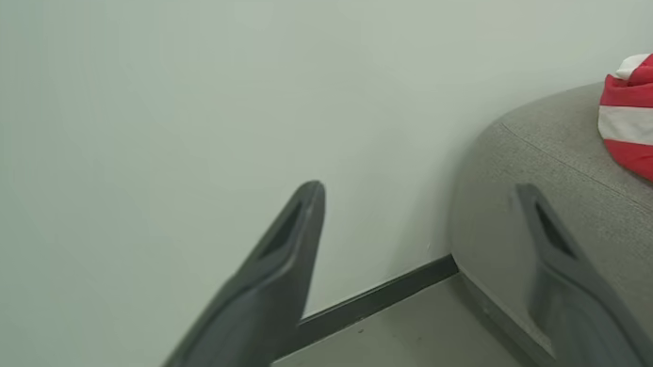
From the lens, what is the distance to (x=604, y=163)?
0.418 metres

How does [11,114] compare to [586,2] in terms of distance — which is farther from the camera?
[586,2]

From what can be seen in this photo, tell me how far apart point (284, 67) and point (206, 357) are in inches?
16.20

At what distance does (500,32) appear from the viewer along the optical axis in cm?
54.9

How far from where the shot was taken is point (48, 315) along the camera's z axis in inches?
18.95

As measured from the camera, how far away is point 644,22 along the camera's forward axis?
648mm

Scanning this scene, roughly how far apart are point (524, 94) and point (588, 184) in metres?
0.246

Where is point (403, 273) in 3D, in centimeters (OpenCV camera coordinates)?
(12.1, 14.0, 70.2)

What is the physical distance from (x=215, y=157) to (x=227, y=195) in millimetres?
46

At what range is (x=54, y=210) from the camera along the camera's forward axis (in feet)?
1.434

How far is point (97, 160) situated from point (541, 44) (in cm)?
54.4

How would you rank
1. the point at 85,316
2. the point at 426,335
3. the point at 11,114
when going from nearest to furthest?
the point at 11,114 → the point at 85,316 → the point at 426,335

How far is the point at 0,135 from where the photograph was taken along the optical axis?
393 millimetres

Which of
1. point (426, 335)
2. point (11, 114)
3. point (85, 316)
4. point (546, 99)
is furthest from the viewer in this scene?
point (426, 335)

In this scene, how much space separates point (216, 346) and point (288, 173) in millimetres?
448

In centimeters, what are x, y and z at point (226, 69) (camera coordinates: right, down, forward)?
(-8.9, -10.5, 43.8)

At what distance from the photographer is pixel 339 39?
46.7cm

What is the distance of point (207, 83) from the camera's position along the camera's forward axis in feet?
1.435

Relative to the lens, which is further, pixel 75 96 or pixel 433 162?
pixel 433 162

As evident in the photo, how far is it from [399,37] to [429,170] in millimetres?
199

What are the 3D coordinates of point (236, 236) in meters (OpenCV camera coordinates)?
(-0.096, 0.059, 0.532)

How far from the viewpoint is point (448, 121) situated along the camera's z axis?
58.6 cm

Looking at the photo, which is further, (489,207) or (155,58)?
(489,207)
